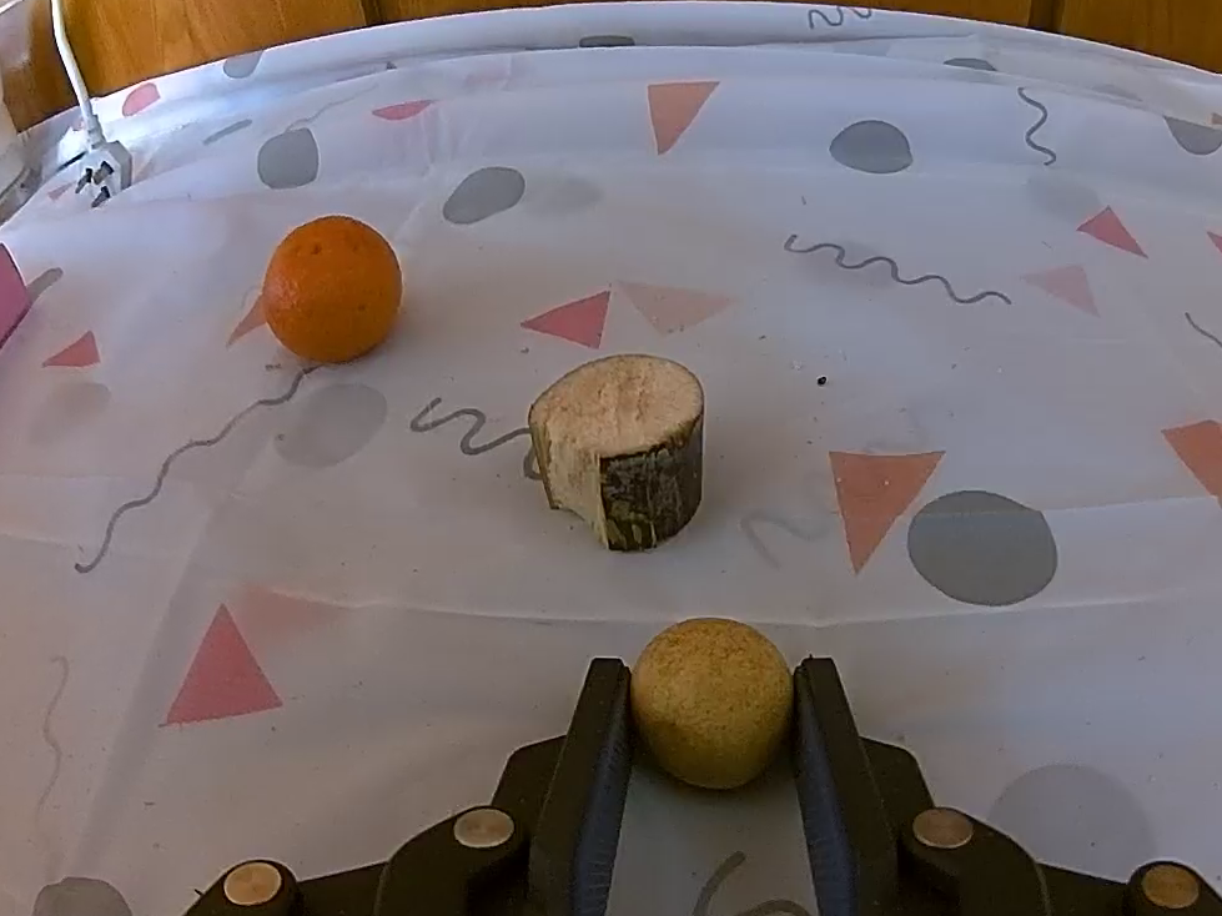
(1) Between the orange at (335, 273) and the small tan round fruit at (709, 685), which one has the shorter length in reality?
Solution: small tan round fruit
(2) Which way along the image's horizontal axis does the small tan round fruit at (709, 685) need to go to meet the orange at (335, 273)? Reply with left or right.
Solution: left
(3) When the small tan round fruit at (709, 685) is moved over to the orange at (335, 273), does it end up farther from the camera or closer to it?
Solution: farther
(4) With the orange at (335, 273) as the fixed target, is the small tan round fruit at (709, 685) moved down or up in the image?
Solution: up
